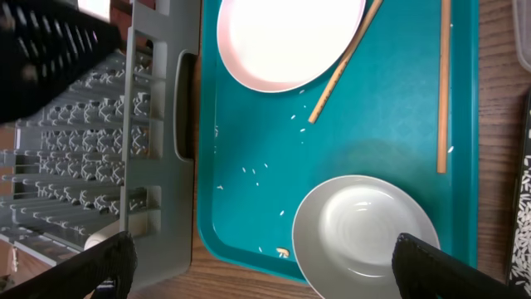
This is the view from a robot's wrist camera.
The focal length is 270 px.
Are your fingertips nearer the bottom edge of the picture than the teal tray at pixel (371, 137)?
yes

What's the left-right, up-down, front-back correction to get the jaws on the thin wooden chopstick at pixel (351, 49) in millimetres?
right: 89 / up: 49 / forward: 223

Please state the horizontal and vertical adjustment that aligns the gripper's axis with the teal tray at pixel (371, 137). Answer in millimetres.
right: 106 / down: 30

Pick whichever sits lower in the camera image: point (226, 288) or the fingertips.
point (226, 288)

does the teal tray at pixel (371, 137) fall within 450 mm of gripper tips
yes

